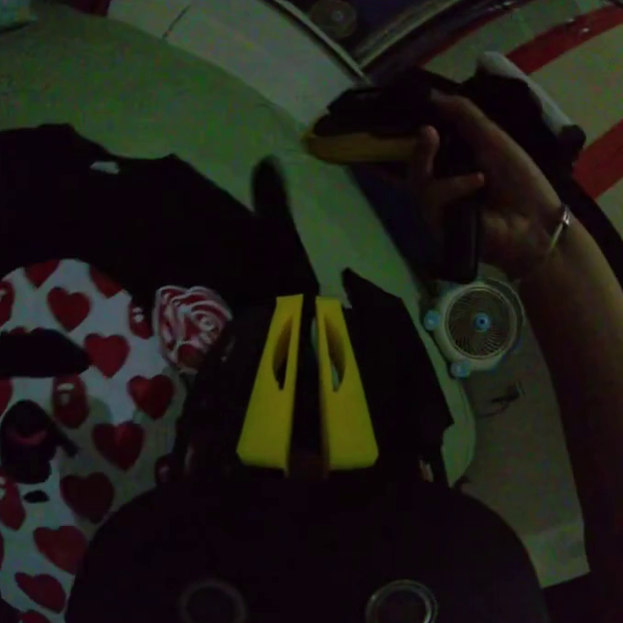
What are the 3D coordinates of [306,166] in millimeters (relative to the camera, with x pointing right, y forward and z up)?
(-22, 1060, 655)

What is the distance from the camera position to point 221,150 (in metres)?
0.623

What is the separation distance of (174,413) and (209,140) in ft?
2.341

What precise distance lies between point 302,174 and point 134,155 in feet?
2.304

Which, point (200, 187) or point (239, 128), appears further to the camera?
point (239, 128)

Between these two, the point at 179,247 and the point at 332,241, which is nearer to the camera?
the point at 179,247

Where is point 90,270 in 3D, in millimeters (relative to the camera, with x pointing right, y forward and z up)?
(-288, 258, 54)

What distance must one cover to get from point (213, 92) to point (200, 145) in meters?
0.599

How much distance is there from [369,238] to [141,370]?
3.425 feet

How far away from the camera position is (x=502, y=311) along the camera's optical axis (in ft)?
2.944

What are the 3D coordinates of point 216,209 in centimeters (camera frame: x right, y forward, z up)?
(-18.8, 46.6, 20.1)

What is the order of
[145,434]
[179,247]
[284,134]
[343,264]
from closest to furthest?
[145,434] → [179,247] → [343,264] → [284,134]

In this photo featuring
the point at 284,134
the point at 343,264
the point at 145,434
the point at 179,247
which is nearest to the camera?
the point at 145,434

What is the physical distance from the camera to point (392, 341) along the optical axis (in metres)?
0.697

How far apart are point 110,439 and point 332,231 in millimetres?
810

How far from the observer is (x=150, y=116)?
476 mm

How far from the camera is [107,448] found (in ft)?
0.635

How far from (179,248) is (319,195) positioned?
724 millimetres

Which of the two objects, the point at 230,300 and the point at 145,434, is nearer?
the point at 145,434

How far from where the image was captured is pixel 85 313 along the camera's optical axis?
23.7 cm

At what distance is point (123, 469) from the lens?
19.4 cm

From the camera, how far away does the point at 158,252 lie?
0.346 meters

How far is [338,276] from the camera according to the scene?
2.312ft
